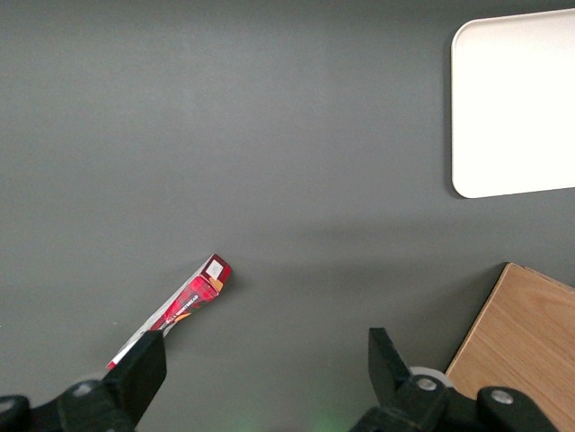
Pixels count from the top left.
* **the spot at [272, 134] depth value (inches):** 21.5
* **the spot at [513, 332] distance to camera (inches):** 20.9
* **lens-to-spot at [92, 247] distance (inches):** 22.8
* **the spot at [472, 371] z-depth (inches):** 22.9
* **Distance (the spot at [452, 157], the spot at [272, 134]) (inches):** 11.4
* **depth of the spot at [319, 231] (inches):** 22.9
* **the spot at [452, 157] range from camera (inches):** 22.0
